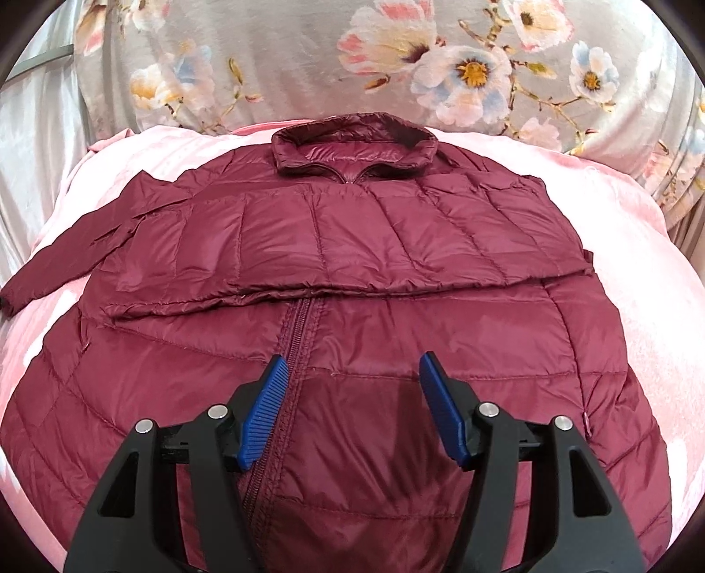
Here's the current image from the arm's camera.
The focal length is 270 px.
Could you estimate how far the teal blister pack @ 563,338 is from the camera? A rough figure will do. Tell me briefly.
This photo doesn't show any teal blister pack.
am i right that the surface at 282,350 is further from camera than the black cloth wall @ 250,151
I can't see the black cloth wall here.
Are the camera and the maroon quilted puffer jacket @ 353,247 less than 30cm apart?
Yes.
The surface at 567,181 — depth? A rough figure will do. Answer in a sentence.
Along the camera's viewing axis, the surface at 567,181 is 39cm out.
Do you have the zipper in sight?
Yes.
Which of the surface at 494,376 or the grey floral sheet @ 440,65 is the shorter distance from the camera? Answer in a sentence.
Comparing the surface at 494,376 with the grey floral sheet @ 440,65, the nearer to the camera is the surface at 494,376.
